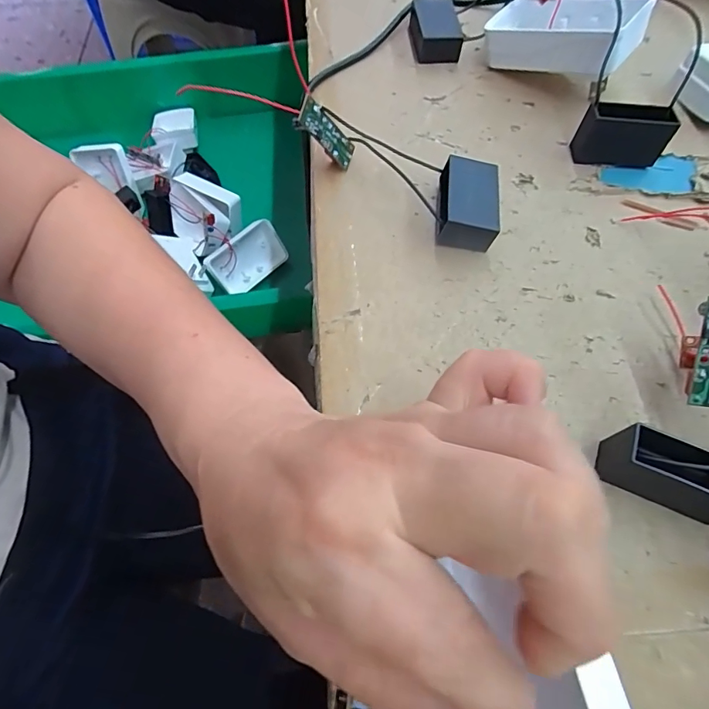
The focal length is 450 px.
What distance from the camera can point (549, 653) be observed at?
0.094 metres

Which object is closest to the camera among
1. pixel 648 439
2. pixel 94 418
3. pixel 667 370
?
pixel 648 439

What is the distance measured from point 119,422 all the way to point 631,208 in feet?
1.269

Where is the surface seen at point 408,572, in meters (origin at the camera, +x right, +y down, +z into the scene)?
(0.012, 0.048, 0.099)

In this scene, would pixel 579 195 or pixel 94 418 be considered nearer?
pixel 579 195

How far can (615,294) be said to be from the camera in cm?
23.5

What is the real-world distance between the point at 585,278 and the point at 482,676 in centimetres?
20.3

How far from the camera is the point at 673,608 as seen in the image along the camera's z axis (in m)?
0.172

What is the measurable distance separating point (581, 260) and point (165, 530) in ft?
1.064

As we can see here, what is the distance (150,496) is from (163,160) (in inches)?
18.28

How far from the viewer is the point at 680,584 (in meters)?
0.176

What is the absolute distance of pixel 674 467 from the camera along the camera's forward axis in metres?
0.167

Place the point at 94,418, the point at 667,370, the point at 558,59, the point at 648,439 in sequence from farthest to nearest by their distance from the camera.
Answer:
1. the point at 94,418
2. the point at 558,59
3. the point at 667,370
4. the point at 648,439

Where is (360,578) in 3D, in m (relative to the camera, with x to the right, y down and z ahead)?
(0.001, 0.048, 0.097)

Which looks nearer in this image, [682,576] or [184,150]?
[682,576]

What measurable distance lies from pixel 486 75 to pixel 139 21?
1004 millimetres

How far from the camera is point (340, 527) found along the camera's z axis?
0.324 ft

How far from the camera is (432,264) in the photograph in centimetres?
24.0

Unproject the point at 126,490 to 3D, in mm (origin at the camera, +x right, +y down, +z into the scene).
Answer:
(-168, 100, 330)

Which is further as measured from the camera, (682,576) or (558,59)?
(558,59)

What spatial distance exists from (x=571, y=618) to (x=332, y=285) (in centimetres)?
17.7

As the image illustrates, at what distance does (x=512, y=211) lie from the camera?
257mm

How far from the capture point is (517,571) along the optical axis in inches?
3.52
